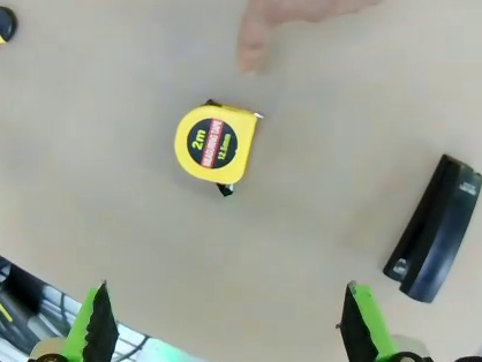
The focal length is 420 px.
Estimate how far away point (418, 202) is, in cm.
33.2
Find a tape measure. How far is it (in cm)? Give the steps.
Pixel: (215, 136)
Edge pixels: (202, 179), (224, 106)
Apparent span = sqrt((224 - 202)**2 + (179 - 106)**2) = 76 px
Actual span ~ 5.9 cm
Distance from the camera = focal length * actual span / apparent span = 420 * 5.9 / 76 = 32.6 cm
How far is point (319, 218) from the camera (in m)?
0.344
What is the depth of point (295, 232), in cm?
35.0
